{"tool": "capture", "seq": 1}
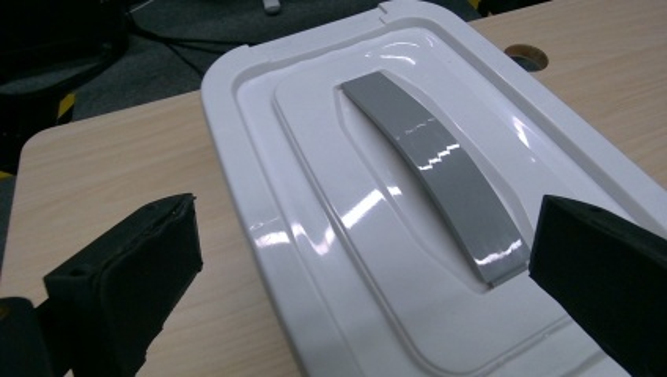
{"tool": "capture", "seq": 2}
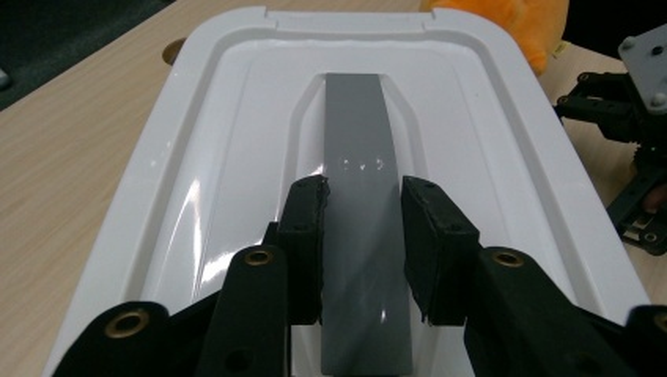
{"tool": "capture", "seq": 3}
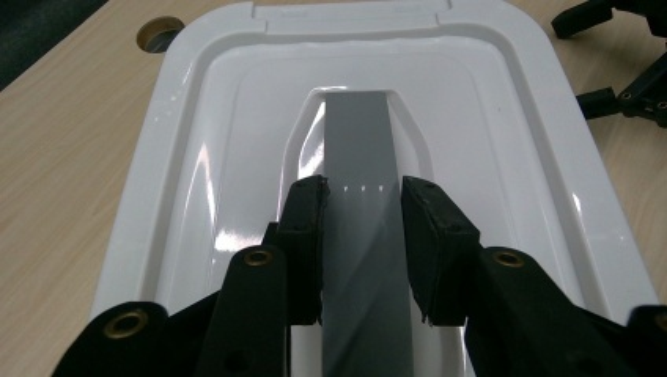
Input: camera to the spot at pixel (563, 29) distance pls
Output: 312 mm
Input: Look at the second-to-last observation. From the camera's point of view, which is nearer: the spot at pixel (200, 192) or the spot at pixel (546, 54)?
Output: The spot at pixel (200, 192)
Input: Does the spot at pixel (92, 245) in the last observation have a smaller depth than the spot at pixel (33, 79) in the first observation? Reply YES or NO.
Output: YES
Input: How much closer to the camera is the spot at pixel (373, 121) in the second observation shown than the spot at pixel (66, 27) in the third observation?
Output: 1074 mm
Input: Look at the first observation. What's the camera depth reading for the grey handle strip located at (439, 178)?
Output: 154 mm
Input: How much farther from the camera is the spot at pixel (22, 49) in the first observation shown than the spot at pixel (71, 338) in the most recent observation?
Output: 1044 mm
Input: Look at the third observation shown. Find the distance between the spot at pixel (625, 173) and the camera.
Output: 269 mm
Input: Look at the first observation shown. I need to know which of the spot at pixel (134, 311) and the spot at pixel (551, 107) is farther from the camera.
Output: The spot at pixel (551, 107)
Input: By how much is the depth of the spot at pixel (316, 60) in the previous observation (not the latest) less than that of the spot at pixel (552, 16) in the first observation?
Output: 220 mm
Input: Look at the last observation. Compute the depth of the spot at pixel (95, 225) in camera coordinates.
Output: 265 mm
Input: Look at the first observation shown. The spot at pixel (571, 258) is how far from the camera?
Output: 75 mm
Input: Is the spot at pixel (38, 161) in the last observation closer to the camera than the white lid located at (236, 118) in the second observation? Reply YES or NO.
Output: NO
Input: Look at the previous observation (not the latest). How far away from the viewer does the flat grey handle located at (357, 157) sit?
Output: 132 mm
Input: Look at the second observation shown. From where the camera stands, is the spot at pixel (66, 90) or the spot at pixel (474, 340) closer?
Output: The spot at pixel (474, 340)
